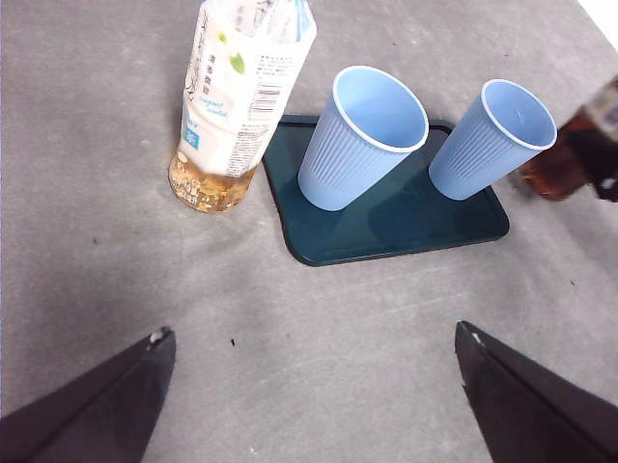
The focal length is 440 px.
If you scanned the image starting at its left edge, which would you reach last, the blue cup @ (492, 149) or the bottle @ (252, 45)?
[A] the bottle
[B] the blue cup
[B] the blue cup
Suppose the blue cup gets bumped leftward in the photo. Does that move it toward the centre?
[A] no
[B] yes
[B] yes
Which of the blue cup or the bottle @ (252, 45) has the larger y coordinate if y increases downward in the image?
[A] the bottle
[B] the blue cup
[B] the blue cup
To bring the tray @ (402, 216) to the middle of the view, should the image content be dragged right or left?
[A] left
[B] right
[A] left
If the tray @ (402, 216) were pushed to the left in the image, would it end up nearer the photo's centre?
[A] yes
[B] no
[A] yes
